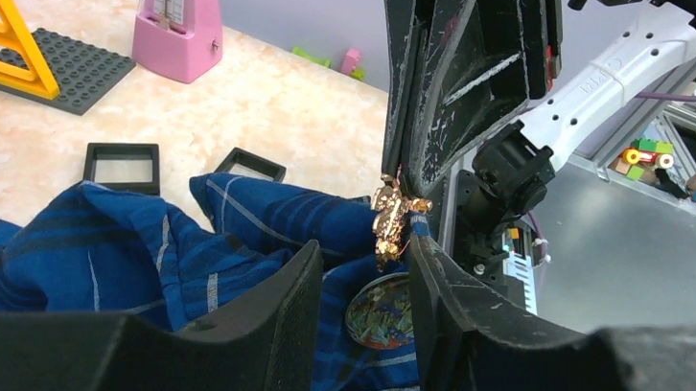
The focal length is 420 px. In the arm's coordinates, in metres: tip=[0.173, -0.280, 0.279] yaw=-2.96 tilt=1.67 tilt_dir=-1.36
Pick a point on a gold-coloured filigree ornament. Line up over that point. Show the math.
Gold-coloured filigree ornament: at (393, 214)
Spot straight below the gripper: (370, 246)
Error right in the picture ≈ 0.005 m
Error up in the picture ≈ 0.007 m
Picture right, in the arm's axes = (cos(yaw), sin(yaw)) = (cos(-2.96), sin(-2.96)) = (-0.984, -0.181)
Picture up, in the arm's axes = (-sin(yaw), cos(yaw)) = (0.181, -0.984)
Move = error right × picture right + error up × picture up = 0.005 × (-0.984, -0.181) + 0.007 × (0.181, -0.984) = (-0.004, -0.008) m
Goal = tip + move = (0.173, -0.280) + (-0.004, -0.008) = (0.169, -0.288) m
Length of the move = √((-0.004)² + (-0.008)²) = 0.009 m
Lined up already (within 0.02 m)? 0.009 < 0.02, so yes
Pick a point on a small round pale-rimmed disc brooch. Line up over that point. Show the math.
Small round pale-rimmed disc brooch: at (382, 310)
Spot straight below the gripper: (370, 246)
Error right in the picture ≈ 0.011 m
Error up in the picture ≈ -0.011 m
Picture right, in the arm's axes = (cos(yaw), sin(yaw)) = (cos(-2.96), sin(-2.96)) = (-0.984, -0.181)
Picture up, in the arm's axes = (-sin(yaw), cos(yaw)) = (0.181, -0.984)
Move = error right × picture right + error up × picture up = 0.011 × (-0.984, -0.181) + (-0.011) × (0.181, -0.984) = (-0.013, 0.009) m
Goal = tip + move = (0.173, -0.280) + (-0.013, 0.009) = (0.160, -0.271) m
Length of the move = √((-0.013)² + 0.009²) = 0.016 m
Lined up already (within 0.02 m)? 0.016 < 0.02, so yes
